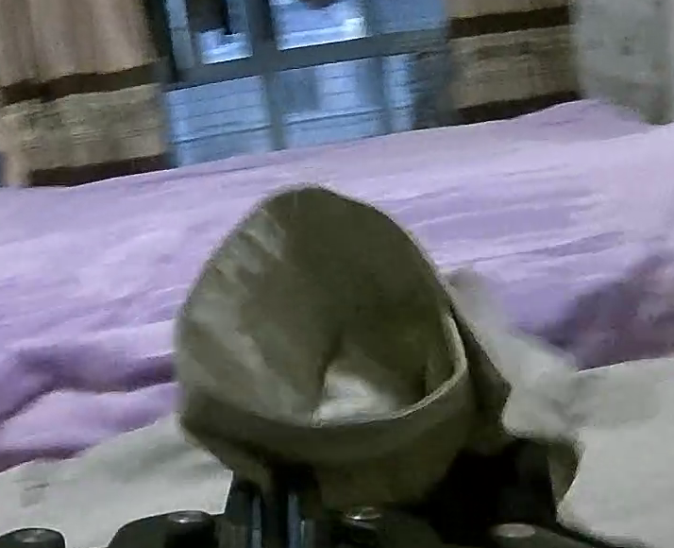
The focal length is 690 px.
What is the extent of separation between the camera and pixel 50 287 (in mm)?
631

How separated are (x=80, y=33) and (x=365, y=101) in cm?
159.7

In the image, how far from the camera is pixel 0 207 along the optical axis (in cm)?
145.7

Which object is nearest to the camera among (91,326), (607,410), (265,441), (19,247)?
(265,441)

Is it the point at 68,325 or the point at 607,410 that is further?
the point at 68,325

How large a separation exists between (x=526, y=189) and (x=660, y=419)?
0.30 metres

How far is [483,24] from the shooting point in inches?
91.48

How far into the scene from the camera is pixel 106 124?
7.206 feet

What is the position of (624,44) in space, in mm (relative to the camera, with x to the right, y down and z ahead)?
(991, -787, 2175)

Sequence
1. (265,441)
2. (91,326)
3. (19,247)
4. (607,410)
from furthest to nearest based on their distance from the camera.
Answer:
(19,247) → (91,326) → (607,410) → (265,441)

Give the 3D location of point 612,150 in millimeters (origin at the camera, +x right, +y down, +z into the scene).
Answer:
(278, -125, 662)

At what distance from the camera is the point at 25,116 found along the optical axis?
2122 mm

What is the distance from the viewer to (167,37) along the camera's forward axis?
122.96 inches

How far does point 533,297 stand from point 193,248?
334 mm

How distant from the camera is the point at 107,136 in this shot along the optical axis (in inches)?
86.74

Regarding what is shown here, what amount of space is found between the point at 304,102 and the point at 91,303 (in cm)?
292.3

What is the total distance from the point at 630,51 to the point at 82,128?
73.09 inches

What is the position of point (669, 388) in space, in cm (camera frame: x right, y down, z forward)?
(19.7, 6.4, 37.6)

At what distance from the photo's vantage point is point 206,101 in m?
3.35

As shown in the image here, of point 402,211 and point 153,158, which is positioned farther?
point 153,158

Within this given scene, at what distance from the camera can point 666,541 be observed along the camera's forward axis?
0.854 feet

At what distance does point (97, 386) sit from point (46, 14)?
2066 millimetres
